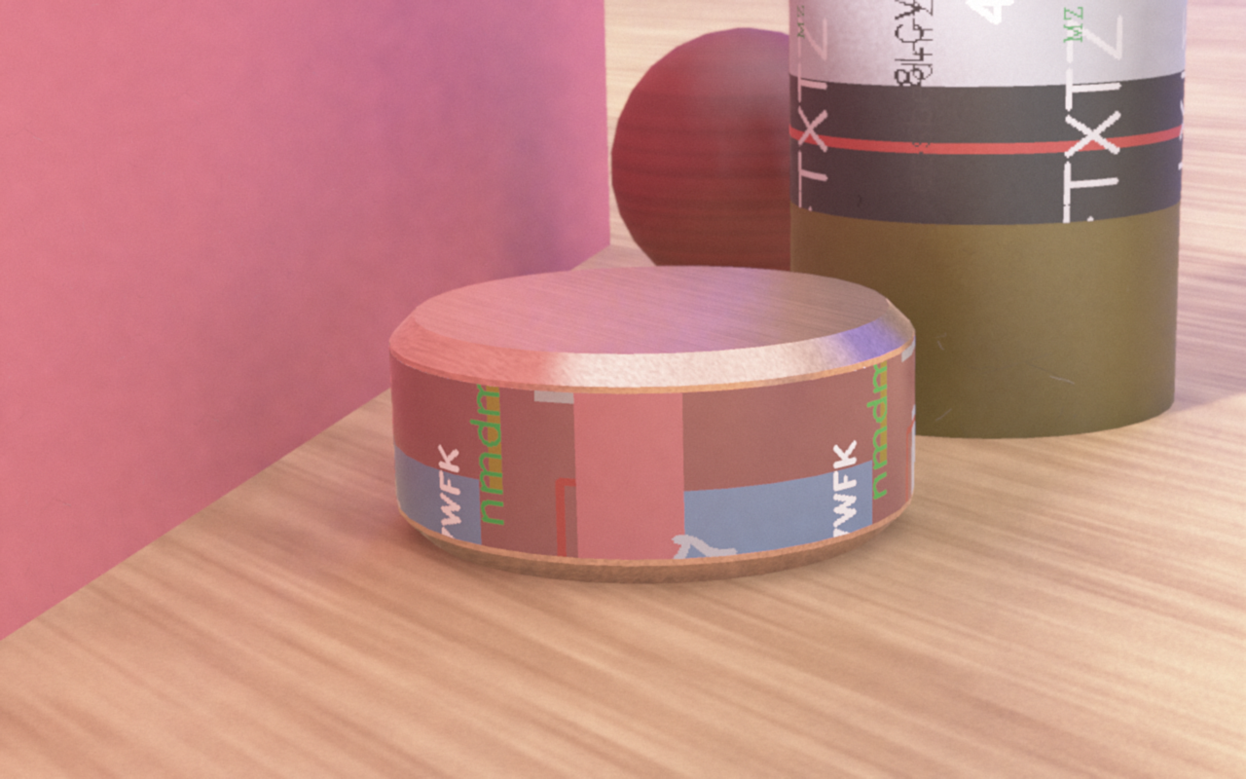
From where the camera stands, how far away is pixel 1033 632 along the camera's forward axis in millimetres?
311

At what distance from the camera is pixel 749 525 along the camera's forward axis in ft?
1.093

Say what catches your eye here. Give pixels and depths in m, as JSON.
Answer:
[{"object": "ball", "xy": [709, 154], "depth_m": 0.528}]

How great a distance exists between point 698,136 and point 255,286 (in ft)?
0.513

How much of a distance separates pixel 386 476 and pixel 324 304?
49 mm

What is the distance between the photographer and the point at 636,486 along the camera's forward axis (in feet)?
1.081

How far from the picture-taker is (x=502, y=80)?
546mm

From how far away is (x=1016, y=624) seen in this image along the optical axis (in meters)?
0.315

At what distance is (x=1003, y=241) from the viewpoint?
41.0cm

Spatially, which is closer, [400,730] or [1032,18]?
[400,730]

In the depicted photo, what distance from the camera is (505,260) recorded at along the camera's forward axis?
552mm

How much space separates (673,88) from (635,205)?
0.030 m

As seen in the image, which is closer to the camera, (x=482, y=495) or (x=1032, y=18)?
(x=482, y=495)

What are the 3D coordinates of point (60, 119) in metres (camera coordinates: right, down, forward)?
(-0.082, -0.040, 0.331)

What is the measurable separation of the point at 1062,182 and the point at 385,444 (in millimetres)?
134

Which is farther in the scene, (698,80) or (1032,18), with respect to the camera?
(698,80)

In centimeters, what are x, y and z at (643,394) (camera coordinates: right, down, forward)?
(0.3, 0.1, 32.6)

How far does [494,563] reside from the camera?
34.4 centimetres
